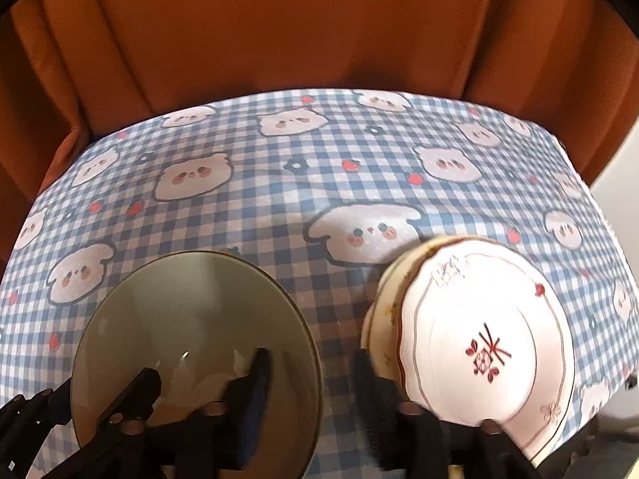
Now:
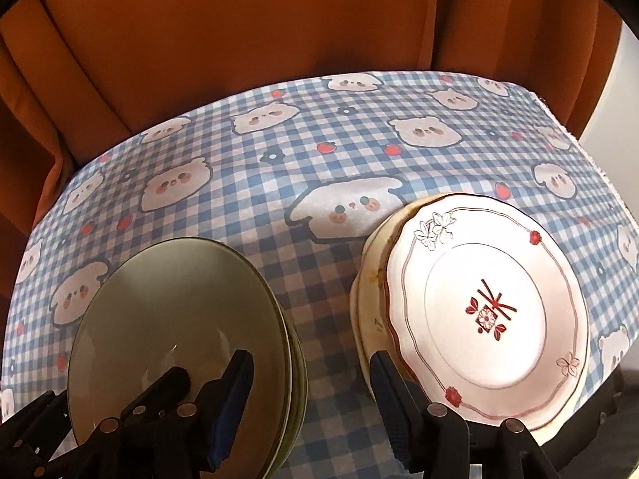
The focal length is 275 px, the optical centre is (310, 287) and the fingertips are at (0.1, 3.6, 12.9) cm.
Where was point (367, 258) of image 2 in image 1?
[383, 291]
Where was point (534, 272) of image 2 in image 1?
[533, 321]
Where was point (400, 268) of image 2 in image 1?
[415, 306]
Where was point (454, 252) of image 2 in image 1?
[464, 294]
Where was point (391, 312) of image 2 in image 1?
[401, 348]
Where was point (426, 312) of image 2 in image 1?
[430, 349]
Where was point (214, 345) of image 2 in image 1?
[228, 358]
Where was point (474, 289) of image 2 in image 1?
[476, 332]
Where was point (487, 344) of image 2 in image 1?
[480, 385]
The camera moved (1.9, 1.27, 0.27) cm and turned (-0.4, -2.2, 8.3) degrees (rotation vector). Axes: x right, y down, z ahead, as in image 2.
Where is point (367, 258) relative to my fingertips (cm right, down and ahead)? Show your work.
In image 1: (383, 291)
Lens distortion: small
Without the rotation = (383, 291) rotated by (0.4, 2.2, -8.3) degrees = (394, 278)
Disparity in x = 394 - 367 = 27 px
Pixels from centre = 394 - 310 = 84 px
Depth = (focal length * move right - pixels from centre * move ahead) / disparity = (275 * 1.9 - 84 * 0.27) / 27 = (522.5 - 22.68) / 27 = 499.82 / 27 = 18.5 cm
Right of the camera = (x - centre x) * depth / focal length = (367 - 310) * 18.5 / 275 = 3.8 cm
Down from the camera = (y - centre y) * depth / focal length = (258 - 287) * 18.5 / 275 = -2.0 cm
Offset = (right, down, depth) - fingertips = (3.8, -2.0, 18.5) - (0.1, 3.6, 12.9) = (3.7, -5.6, 5.6) cm
Would closing now pinch that exact spot? no
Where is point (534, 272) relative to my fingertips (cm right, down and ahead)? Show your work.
In image 1: (533, 321)
Lens distortion: too large to triangulate
Depth by eye ~ 16.9 cm
Right of the camera ~ 18.4 cm
Down from the camera ~ -1.3 cm
Offset = (right, down, depth) - fingertips = (18.4, -1.3, 16.9) - (0.1, 3.6, 12.9) = (18.3, -4.9, 4.0) cm
Would closing now pinch that exact spot? no
